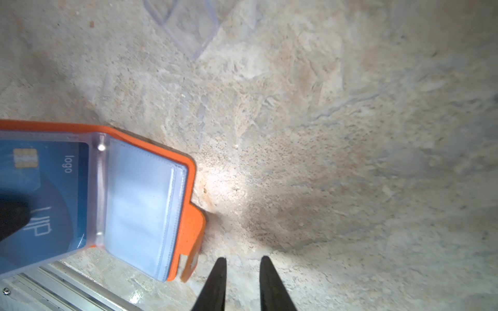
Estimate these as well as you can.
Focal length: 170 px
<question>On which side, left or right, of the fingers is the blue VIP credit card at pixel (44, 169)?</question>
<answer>Hmm, left.</answer>
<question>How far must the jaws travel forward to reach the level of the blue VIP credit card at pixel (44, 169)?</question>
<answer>Something like 2.9cm.</answer>
